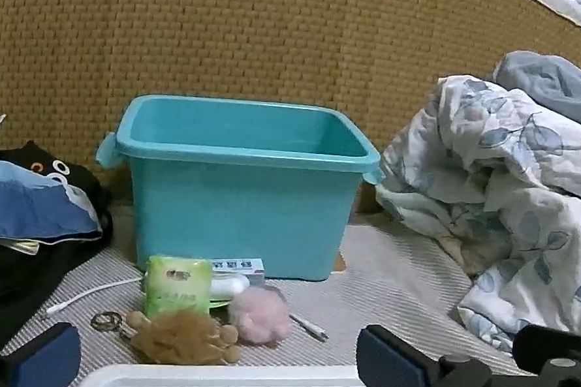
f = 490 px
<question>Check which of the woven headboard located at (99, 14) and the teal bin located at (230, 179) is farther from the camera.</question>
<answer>woven headboard</answer>
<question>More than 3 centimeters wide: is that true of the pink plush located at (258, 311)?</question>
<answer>yes</answer>
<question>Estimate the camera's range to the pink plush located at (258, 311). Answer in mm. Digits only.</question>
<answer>423</answer>
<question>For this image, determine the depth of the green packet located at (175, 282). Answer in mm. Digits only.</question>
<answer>411</answer>
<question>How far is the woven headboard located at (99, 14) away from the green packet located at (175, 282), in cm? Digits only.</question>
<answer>42.3</answer>
